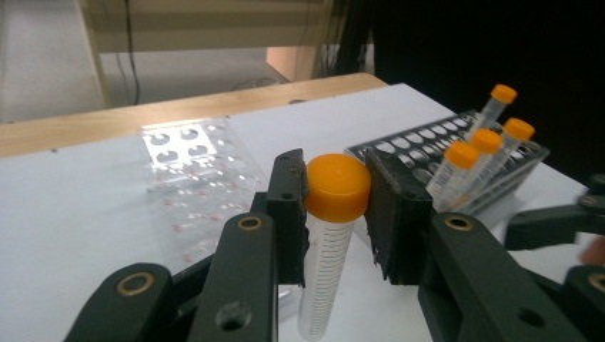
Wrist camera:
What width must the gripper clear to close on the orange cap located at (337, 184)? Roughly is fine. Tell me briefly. Around 0.02 meters, I'd say.
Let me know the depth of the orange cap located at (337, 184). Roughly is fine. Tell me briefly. Maybe 0.09 meters.
